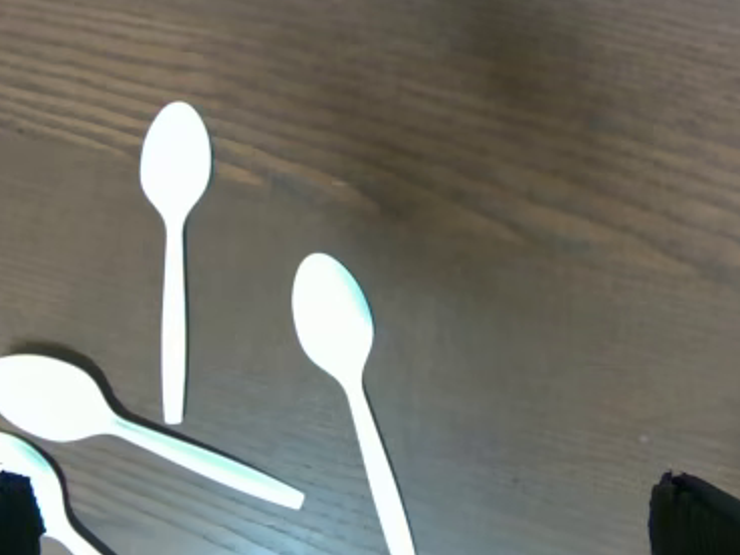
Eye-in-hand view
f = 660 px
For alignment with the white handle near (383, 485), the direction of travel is right.
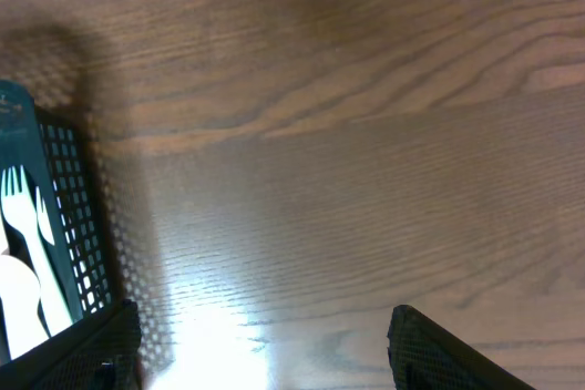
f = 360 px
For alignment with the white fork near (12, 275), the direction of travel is left.
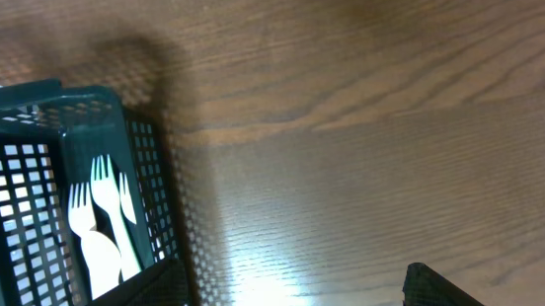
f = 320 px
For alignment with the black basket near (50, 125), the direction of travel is left.
